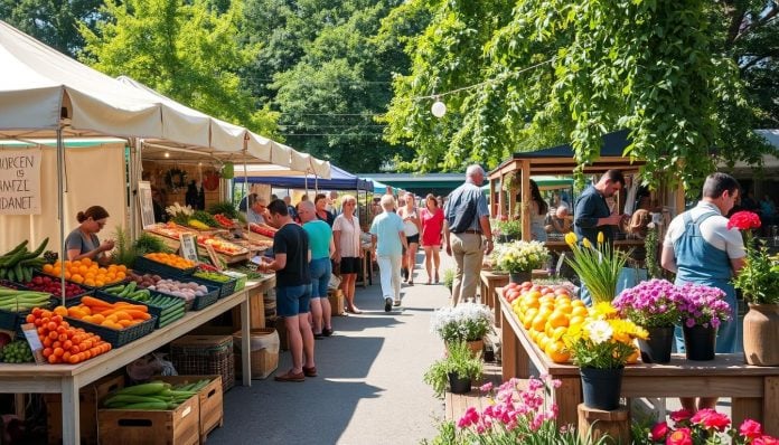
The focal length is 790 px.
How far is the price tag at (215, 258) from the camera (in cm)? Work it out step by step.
Edges: (207, 244), (221, 270)
Real span ≈ 35.7 cm
Apparent span = √((221 - 207)² + (270 - 244)²) = 30 px
Distance = focal length · real span / apparent span = 790 · 35.7 / 30 = 940.1 cm
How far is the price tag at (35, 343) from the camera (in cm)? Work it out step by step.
Edges: (26, 323), (42, 363)
Real span ≈ 25.7 cm
Apparent span = √((42 - 26)² + (363 - 323)²) = 43 px
Distance = focal length · real span / apparent span = 790 · 25.7 / 43 = 472.2 cm
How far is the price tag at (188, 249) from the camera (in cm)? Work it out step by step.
Edges: (186, 232), (189, 260)
Real span ≈ 31.2 cm
Apparent span = √((189 - 186)² + (260 - 232)²) = 28 px
Distance = focal length · real span / apparent span = 790 · 31.2 / 28 = 880.3 cm
